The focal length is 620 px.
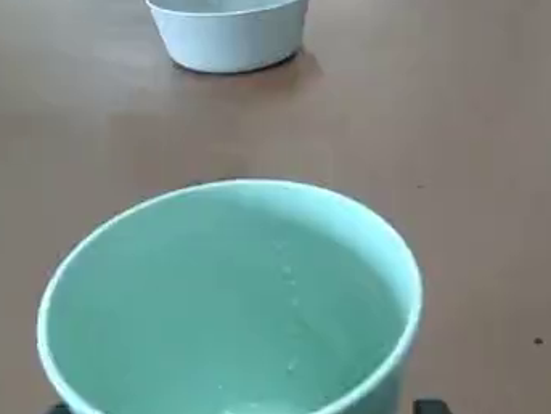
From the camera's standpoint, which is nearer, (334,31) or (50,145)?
(50,145)

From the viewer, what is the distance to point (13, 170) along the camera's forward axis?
1.105ft

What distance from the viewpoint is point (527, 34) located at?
463 millimetres

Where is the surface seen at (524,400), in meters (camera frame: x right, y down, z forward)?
(0.079, 0.061, 0.195)

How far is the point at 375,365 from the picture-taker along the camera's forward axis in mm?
147

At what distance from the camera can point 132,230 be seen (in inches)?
5.68

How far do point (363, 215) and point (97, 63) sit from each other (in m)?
0.377

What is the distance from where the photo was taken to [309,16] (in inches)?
20.70

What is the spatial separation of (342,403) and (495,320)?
144 millimetres

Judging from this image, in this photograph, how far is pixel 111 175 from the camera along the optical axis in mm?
326

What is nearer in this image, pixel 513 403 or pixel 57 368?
pixel 57 368

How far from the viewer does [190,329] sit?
0.165m

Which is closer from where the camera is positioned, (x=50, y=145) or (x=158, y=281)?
(x=158, y=281)

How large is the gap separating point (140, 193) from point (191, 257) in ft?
0.534

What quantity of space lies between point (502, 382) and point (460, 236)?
0.256ft

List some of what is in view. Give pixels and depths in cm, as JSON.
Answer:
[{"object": "green cup", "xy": [232, 352], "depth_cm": 17.4}]

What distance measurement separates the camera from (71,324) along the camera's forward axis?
0.426 ft

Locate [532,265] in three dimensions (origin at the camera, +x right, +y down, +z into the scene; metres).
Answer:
(0.103, 0.024, 0.248)
